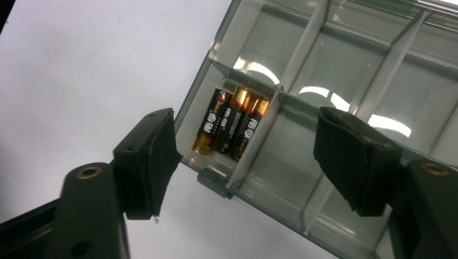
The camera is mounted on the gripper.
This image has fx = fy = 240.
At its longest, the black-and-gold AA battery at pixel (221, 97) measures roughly forty-eight millimetres.
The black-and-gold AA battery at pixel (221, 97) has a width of thirteen millimetres.
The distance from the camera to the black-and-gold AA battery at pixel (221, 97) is one hundred sixty-six millimetres.
